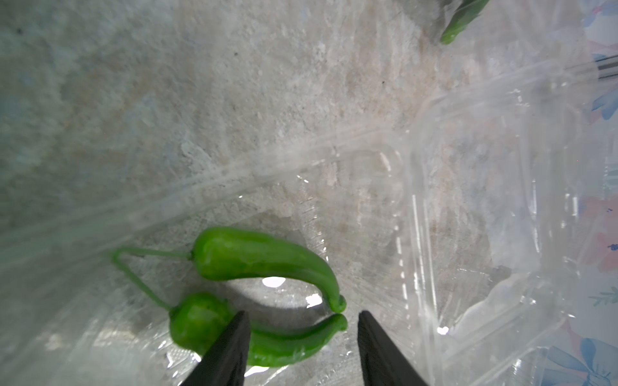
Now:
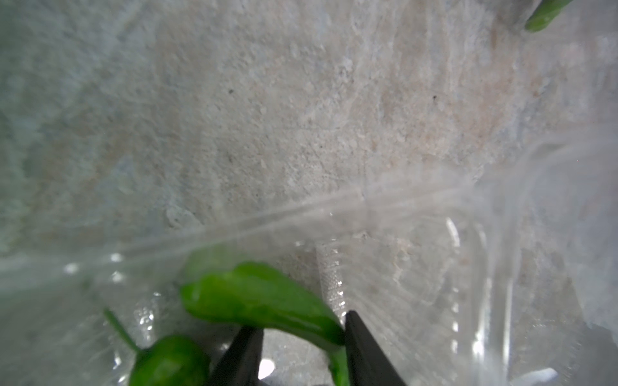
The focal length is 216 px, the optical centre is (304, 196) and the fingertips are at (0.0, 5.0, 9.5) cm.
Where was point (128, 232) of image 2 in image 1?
[148, 158]
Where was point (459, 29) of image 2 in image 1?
[398, 35]
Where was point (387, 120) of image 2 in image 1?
[350, 94]
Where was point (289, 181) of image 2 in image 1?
[279, 132]
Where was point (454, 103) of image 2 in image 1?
[397, 89]
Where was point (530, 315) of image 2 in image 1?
[455, 261]
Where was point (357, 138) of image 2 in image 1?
[329, 105]
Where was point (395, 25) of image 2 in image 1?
[355, 24]
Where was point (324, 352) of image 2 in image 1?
[314, 285]
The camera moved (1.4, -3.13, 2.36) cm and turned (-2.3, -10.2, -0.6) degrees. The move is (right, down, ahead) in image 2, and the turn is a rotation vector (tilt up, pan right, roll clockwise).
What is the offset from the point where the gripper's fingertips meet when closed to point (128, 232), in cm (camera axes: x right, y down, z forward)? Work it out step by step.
Same point in image 1: (148, 158)
Lens distortion: small
Corrected for the turn = (148, 158) rotated by (2.3, 10.2, 0.6) degrees = (200, 152)
Disparity in y = 152 - 232 = -80 px
Pixels from centre = 152 - 196 = -44 px
Depth = (focal length * move down - pixels from centre * move ahead) / disparity = (216 * (-3.13) - (-44) * 2.36) / (-80) = (-676.08 - (-103.84)) / (-80) = -572.24 / (-80) = 7.2 cm
Right of the camera = (x - centre x) * depth / focal length = (128 - 304) * 7.2 / 216 = -5.9 cm
Down from the camera = (y - centre y) * depth / focal length = (232 - 196) * 7.2 / 216 = 1.2 cm
From the fingertips = (right, down, depth) - fingertips = (-5.9, 1.2, 7.2) - (0.0, 5.0, 9.5) = (-5.9, -3.8, -2.3) cm
Between the fingers? no
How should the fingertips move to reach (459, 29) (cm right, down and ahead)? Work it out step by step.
Same point in image 1: (398, 35)
Lens distortion: small, but non-square pixels can throw off triangulation
Depth by eye ~ 10.9 cm
Right of the camera ~ 7.8 cm
Down from the camera ~ -7.9 cm
From the fingertips = (right, down, depth) - fingertips = (7.8, -7.9, 10.9) - (0.0, 5.0, 9.5) = (7.8, -12.9, 1.4) cm
Between the fingers? no
